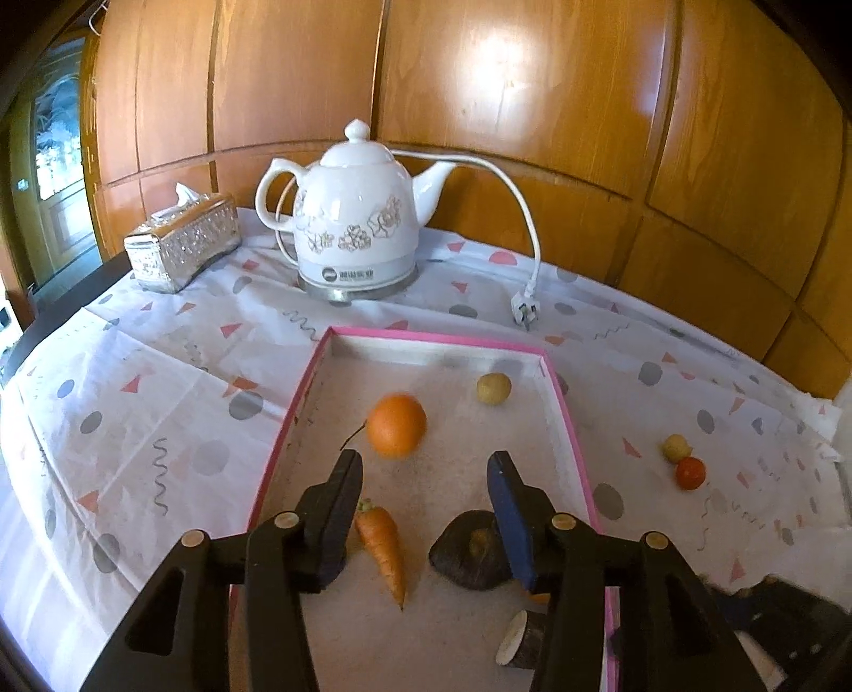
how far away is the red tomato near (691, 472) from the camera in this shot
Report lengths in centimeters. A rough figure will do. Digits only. 20
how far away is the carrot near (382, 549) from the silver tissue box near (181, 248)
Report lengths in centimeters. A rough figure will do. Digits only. 45
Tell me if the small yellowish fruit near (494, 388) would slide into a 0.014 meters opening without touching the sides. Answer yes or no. no
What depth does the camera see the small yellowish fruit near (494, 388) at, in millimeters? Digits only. 239
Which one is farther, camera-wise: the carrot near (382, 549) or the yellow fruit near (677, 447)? yellow fruit
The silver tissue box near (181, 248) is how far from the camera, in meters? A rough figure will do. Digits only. 0.34
